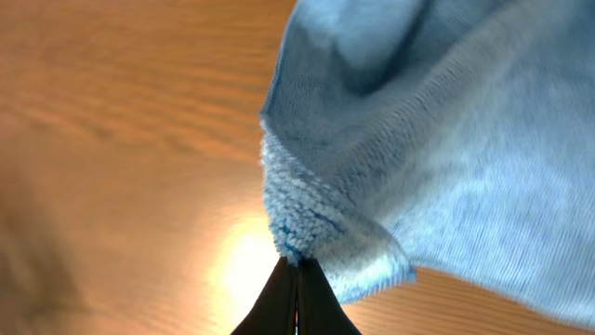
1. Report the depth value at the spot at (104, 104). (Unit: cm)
About 28.7 cm.
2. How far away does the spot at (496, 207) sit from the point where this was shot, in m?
About 0.193 m.
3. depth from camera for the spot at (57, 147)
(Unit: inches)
About 12.2 in.
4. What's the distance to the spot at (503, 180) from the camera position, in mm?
About 191 mm.
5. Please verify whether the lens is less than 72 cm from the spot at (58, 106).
Yes.
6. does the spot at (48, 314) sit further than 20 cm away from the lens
Yes.
